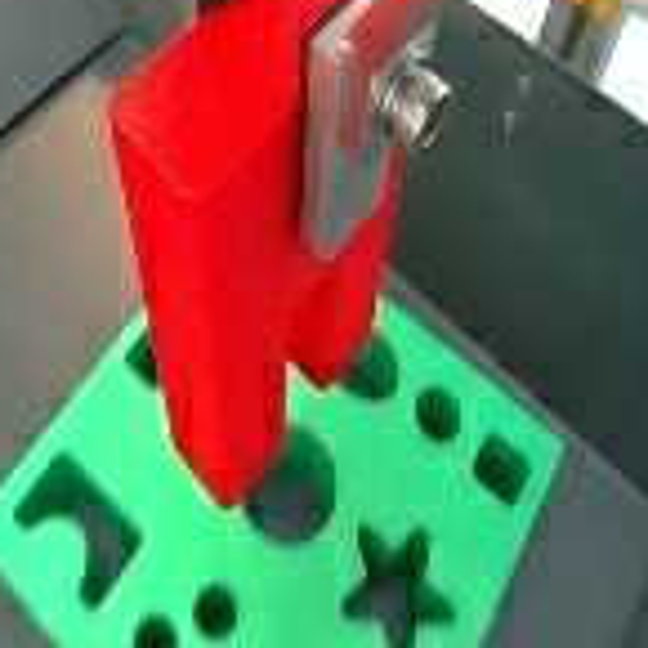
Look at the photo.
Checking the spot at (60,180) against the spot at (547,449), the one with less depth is the spot at (547,449).
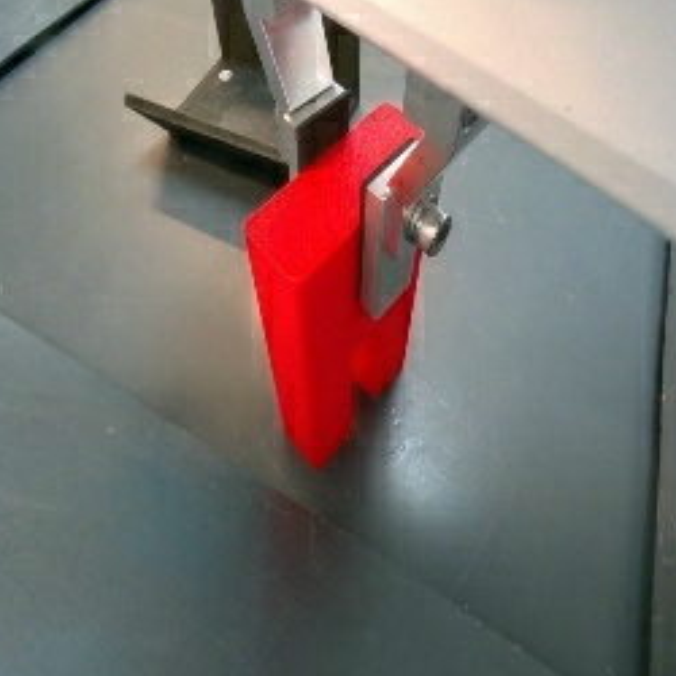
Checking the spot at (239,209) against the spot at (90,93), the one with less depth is the spot at (239,209).
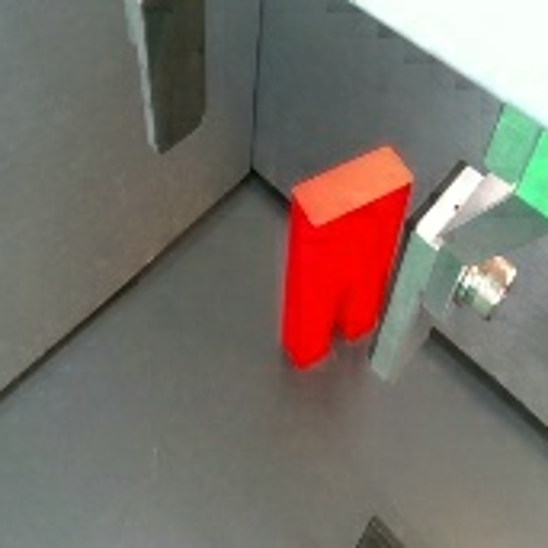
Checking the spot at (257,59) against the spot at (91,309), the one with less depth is the spot at (91,309).
